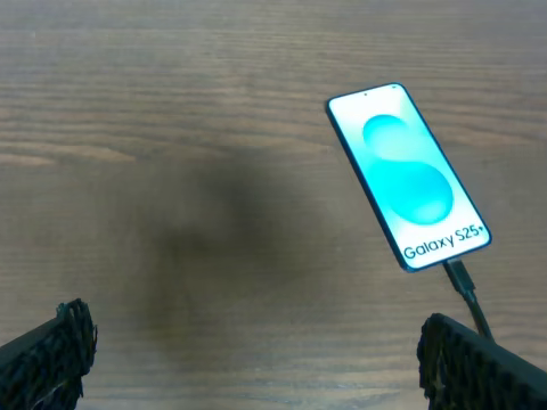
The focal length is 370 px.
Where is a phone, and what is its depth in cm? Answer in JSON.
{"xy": [430, 218], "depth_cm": 28.2}
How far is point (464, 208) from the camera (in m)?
0.286
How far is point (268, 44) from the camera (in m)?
0.350
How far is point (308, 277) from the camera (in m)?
0.265
